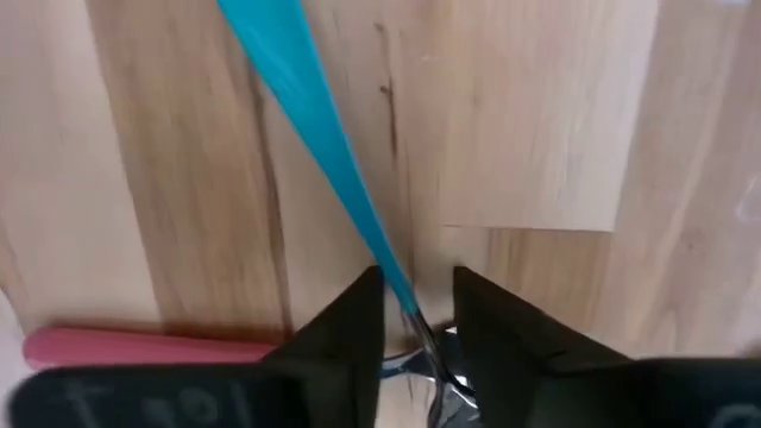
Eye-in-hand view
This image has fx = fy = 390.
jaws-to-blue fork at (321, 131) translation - Left 2.5 centimetres; up 4.3 centimetres; back 1.1 centimetres.
